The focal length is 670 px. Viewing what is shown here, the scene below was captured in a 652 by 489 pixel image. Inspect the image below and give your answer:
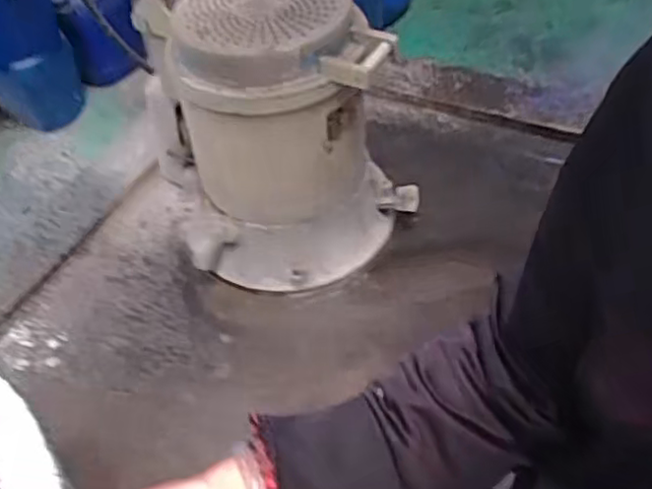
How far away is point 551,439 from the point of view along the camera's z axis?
0.38m

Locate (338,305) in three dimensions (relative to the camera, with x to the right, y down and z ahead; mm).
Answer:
(29, 156, 1755)

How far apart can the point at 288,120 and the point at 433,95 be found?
983 mm

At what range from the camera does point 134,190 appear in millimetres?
2017

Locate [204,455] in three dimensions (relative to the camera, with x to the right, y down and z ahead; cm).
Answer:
(-27.1, 46.5, 148.6)

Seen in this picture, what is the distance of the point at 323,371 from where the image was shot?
1.70 meters

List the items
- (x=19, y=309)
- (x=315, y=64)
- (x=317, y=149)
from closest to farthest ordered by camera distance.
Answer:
(x=315, y=64) < (x=317, y=149) < (x=19, y=309)

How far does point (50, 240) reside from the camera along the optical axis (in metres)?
1.87

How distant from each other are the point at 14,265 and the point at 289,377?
0.84 metres

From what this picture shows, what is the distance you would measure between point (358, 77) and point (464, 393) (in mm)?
1099

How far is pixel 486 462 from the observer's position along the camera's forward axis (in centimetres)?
38.8

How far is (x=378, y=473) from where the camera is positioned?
1.260ft

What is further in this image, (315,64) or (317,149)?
(317,149)

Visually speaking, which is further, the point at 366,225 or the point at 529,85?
the point at 529,85

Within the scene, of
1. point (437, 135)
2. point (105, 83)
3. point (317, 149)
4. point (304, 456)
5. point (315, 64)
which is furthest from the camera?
point (105, 83)

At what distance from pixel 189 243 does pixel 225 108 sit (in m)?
0.54

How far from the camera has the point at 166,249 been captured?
1.87 metres

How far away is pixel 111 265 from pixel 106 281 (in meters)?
0.05

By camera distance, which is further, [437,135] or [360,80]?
[437,135]

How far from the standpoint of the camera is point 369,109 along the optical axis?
2208 mm

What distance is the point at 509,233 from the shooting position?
187.5 cm

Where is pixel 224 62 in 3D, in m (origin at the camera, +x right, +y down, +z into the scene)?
(-0.211, -0.375, 1.346)

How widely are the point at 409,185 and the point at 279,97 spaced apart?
0.61 m
